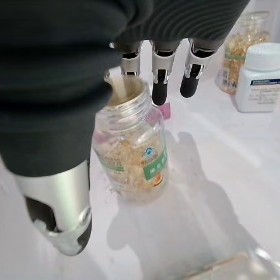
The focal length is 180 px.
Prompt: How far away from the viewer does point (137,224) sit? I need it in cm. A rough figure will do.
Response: 14

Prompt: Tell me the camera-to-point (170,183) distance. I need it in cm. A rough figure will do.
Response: 16

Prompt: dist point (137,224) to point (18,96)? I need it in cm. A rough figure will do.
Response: 13

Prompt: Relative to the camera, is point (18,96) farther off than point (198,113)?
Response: No.

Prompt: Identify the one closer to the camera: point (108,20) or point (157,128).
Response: point (108,20)

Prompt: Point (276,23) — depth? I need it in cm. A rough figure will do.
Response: 25

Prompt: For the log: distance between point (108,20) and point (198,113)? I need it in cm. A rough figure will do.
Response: 21

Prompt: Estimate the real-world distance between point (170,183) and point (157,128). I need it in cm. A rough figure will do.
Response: 6

